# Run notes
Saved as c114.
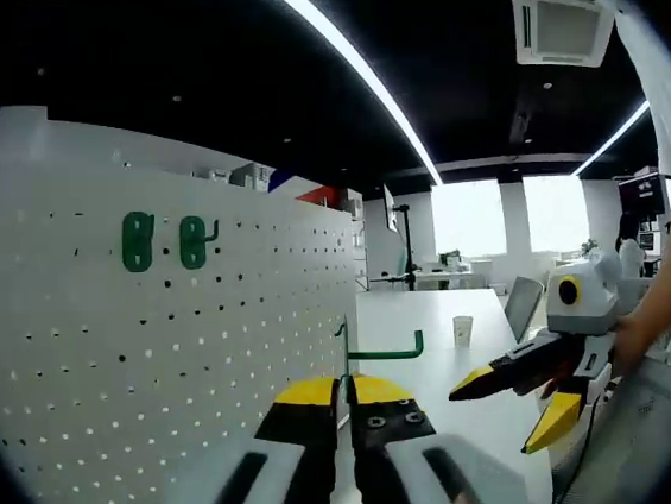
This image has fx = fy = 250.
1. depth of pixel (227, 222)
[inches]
8.7 inches.
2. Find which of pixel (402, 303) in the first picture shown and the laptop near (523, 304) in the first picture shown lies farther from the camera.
pixel (402, 303) in the first picture shown
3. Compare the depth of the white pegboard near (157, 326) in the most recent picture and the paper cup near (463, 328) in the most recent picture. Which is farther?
The paper cup is further away.
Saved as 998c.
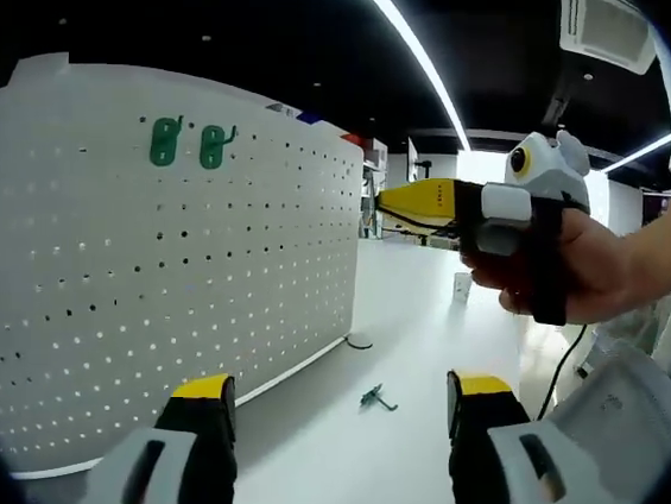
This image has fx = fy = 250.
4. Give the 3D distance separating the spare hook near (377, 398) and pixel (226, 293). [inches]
Straight line: 9.7 inches.
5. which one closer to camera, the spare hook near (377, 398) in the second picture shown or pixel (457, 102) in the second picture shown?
The spare hook near (377, 398) in the second picture shown is nearer.
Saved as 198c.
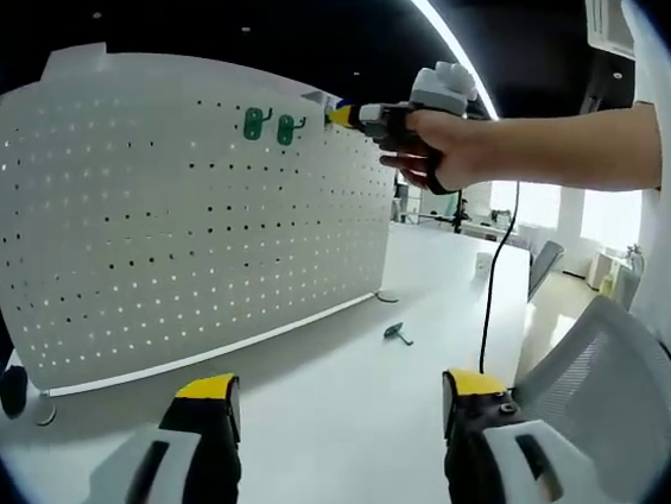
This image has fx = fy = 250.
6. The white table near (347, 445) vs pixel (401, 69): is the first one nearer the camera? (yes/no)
Yes.
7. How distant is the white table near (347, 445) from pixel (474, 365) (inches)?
About 9.5 inches.
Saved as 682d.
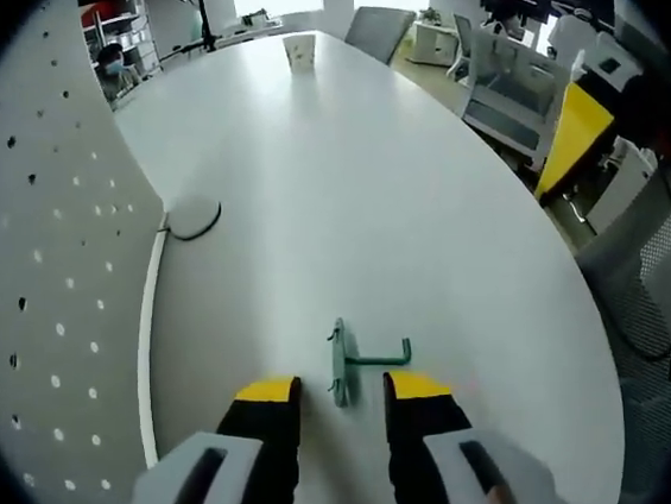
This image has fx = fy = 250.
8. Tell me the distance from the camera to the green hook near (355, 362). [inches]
Looks like 4.9 inches.
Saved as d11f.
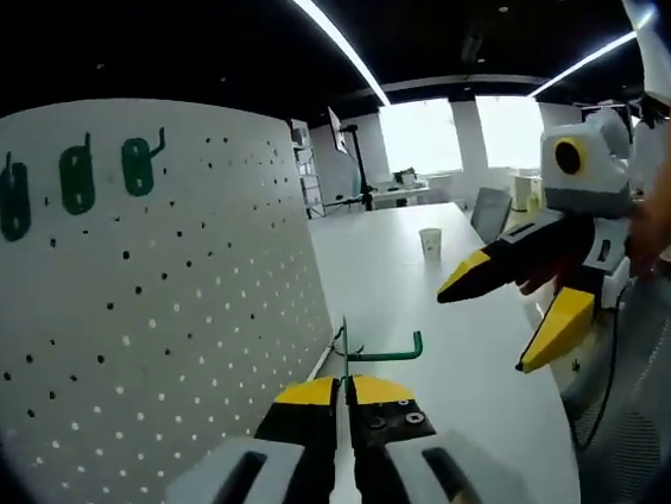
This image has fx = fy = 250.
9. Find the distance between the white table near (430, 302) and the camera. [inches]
The white table near (430, 302) sits about 19.2 inches away.
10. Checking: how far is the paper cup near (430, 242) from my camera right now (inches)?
It's about 27.8 inches away.
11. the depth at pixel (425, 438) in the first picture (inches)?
I'd say 2.0 inches.
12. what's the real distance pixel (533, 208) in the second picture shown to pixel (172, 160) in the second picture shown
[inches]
~11.1 inches
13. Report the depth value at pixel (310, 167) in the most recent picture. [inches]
Its depth is about 175.9 inches.
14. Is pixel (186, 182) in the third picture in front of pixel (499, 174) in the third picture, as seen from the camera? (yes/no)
No.
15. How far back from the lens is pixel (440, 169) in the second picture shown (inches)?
Pixel (440, 169) in the second picture shown sits about 195.8 inches away.
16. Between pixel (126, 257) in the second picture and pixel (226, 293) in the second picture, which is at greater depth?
Looks like pixel (226, 293) in the second picture.
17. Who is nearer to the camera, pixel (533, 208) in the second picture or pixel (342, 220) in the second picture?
Pixel (533, 208) in the second picture, I think.
